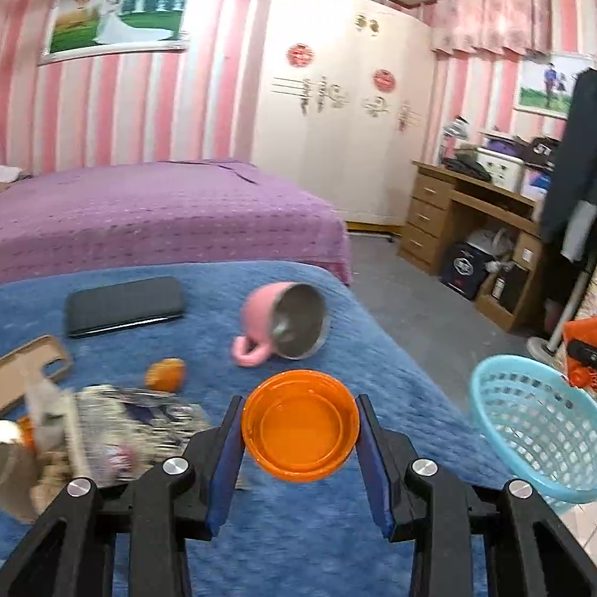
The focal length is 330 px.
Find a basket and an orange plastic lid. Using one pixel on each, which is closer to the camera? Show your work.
Basket: at (544, 428), depth ≈ 39.3 cm
Orange plastic lid: at (300, 424), depth ≈ 11.0 cm
Compare the depths: 11.0 < 39.3
Answer: orange plastic lid
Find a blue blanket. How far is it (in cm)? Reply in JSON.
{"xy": [277, 566], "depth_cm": 16.4}
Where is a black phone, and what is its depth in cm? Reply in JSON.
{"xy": [122, 304], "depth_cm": 35.5}
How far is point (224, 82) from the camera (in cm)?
217.0
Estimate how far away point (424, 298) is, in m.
1.772
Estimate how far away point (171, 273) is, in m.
0.439
